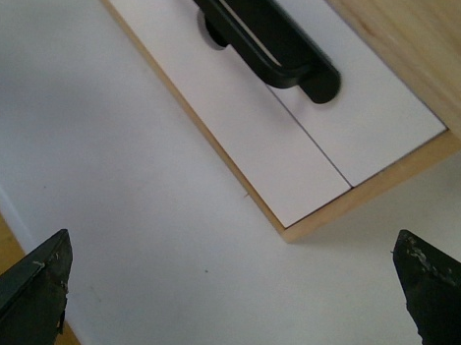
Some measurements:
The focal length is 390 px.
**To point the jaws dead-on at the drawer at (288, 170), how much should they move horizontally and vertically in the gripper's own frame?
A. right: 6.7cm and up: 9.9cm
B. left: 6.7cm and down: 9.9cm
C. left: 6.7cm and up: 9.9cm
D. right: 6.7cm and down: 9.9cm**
D

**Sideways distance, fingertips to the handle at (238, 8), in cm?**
right: 2.0cm

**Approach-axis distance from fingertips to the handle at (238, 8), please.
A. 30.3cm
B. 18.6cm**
B

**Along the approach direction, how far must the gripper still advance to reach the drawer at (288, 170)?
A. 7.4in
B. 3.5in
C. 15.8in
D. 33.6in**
A

